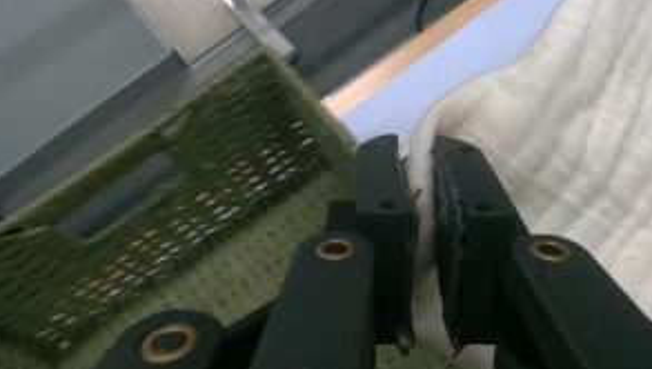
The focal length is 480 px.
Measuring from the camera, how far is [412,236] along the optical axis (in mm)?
87

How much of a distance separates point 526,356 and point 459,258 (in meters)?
0.019

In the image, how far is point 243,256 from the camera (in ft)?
1.194

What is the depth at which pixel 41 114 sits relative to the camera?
4.944ft

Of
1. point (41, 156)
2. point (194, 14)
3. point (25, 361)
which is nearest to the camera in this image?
point (25, 361)

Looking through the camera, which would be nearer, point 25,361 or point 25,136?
point 25,361

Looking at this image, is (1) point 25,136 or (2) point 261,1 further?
(2) point 261,1

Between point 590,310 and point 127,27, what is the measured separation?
1632 mm

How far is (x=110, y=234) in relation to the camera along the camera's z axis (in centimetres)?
33.5

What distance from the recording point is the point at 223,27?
1694 millimetres

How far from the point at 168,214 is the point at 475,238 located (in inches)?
11.84

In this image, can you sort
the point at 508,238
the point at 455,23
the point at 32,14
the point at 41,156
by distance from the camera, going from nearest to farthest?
1. the point at 508,238
2. the point at 455,23
3. the point at 32,14
4. the point at 41,156

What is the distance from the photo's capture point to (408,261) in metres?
0.086

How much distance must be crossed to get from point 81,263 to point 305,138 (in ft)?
0.568

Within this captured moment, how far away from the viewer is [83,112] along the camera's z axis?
5.134 ft

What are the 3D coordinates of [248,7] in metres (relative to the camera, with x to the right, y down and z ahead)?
(-0.253, -0.589, 1.651)

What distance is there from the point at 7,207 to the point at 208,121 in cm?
149.6

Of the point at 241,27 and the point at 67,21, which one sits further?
the point at 241,27

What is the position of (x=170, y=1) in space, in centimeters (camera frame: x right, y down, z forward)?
(-56.0, -66.9, 183.8)

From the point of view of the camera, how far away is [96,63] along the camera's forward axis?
1503 millimetres

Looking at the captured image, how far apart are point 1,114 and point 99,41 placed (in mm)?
333

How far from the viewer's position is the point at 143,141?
12.15 inches

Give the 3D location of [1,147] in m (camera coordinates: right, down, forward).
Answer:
(-0.928, -0.105, 1.503)
